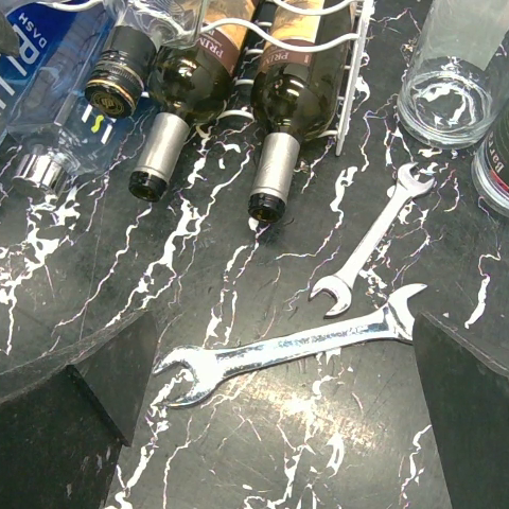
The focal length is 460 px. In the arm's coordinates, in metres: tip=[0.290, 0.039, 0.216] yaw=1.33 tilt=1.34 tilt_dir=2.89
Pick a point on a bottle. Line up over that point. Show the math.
Bottle: pixel (297, 85)
Spot straight below the gripper: (267, 412)
Offset right in the image ≈ 0.018 m
Offset up in the image ≈ 0.240 m
Image right, in the arm's axes = (cos(yaw), sin(yaw)) = (cos(1.33), sin(1.33)) = (0.238, 0.971)
Image up, in the arm's axes = (-sin(yaw), cos(yaw)) = (-0.971, 0.238)
Move = offset right * image right + offset up * image up = 0.018 * (0.238, 0.971) + 0.240 * (-0.971, 0.238) = (-0.229, 0.075) m
New position = tip + move = (0.290, 0.039) + (-0.229, 0.075) = (0.061, 0.114) m
Distance to move = sqrt((-0.229)^2 + 0.075^2) = 0.241 m
Lined up before moving (within 0.02 m)? 0.241 >= 0.02, so no
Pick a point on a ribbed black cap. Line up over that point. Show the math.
Ribbed black cap: pixel (265, 206)
Spot straight below the gripper: (267, 412)
Offset right in the image ≈ -0.005 m
Offset up in the image ≈ 0.140 m
Image right, in the arm's axes = (cos(yaw), sin(yaw)) = (cos(1.33), sin(1.33)) = (0.238, 0.971)
Image up, in the arm's axes = (-sin(yaw), cos(yaw)) = (-0.971, 0.238)
Move = offset right * image right + offset up * image up = -0.005 * (0.238, 0.971) + 0.140 * (-0.971, 0.238) = (-0.137, 0.028) m
New position = tip + move = (0.290, 0.039) + (-0.137, 0.028) = (0.153, 0.067) m
Distance to move = sqrt((-0.137)^2 + 0.028^2) = 0.140 m
Lined up before moving (within 0.02 m)? 0.140 >= 0.02, so no
